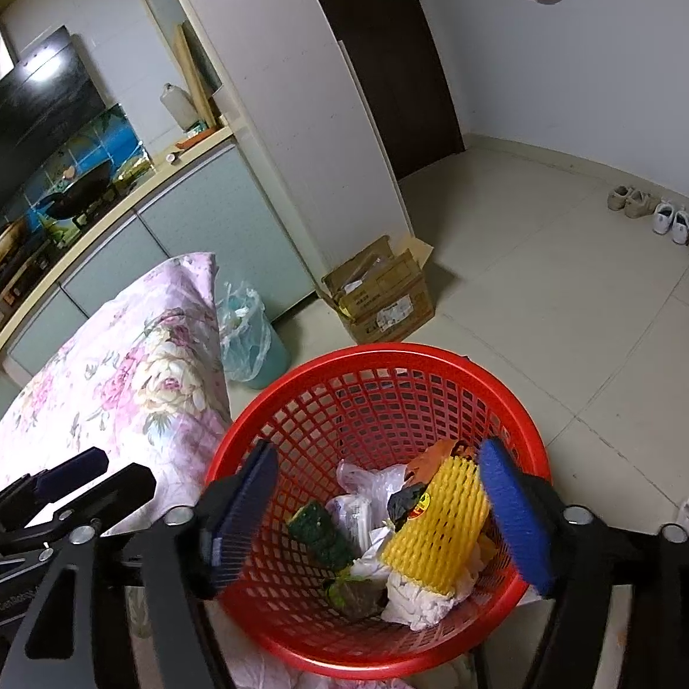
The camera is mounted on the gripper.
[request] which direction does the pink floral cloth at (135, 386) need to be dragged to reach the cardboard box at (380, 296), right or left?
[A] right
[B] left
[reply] A
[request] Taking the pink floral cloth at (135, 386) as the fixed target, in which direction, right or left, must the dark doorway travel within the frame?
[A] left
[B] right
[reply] A
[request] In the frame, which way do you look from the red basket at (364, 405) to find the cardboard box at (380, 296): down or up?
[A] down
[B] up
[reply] B
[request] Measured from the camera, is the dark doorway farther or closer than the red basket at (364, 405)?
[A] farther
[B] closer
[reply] A
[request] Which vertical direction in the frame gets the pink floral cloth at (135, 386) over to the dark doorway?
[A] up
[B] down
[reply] A
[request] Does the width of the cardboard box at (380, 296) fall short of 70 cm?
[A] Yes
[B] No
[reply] A
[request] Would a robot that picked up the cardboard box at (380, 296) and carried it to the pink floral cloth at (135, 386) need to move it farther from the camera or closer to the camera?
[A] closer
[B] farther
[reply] A
